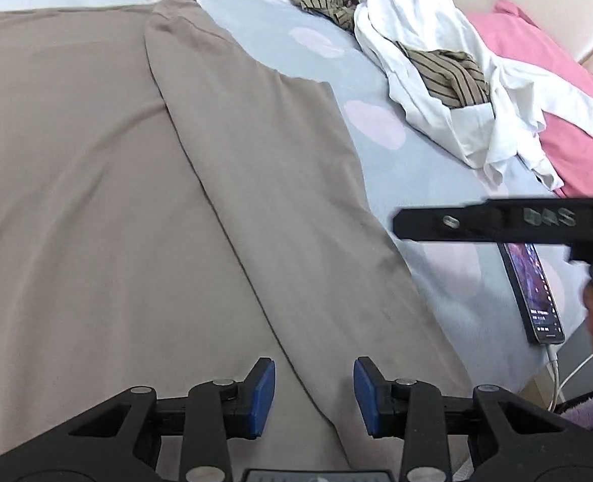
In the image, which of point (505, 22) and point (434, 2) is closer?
point (434, 2)

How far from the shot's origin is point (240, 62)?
11.07 inches

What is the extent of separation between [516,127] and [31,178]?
0.453m

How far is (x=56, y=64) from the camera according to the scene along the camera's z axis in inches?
8.62

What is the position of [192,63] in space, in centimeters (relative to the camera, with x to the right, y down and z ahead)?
(-8.1, -13.8, 26.1)

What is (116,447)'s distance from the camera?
0.062 m

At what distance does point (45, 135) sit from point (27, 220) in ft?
0.216

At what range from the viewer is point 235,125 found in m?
0.246

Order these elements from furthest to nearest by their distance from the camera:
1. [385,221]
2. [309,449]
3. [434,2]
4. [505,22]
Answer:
[505,22]
[434,2]
[385,221]
[309,449]

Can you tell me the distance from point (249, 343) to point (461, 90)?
357mm

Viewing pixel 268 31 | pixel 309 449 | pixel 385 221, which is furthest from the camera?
pixel 268 31

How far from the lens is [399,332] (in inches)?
7.83

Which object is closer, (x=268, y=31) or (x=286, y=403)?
(x=286, y=403)

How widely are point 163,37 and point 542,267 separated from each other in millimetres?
436

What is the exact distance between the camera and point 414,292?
0.730ft

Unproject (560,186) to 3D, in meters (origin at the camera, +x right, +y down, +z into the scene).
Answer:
(0.427, -0.100, 0.504)

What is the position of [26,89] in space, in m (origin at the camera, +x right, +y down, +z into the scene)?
(-0.186, -0.109, 0.196)

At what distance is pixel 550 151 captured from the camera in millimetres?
540

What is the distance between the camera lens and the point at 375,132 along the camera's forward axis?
0.334 meters

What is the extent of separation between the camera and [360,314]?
196 mm

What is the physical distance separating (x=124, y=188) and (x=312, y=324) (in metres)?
0.122

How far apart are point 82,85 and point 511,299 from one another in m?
0.381

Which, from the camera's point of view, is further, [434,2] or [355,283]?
[434,2]
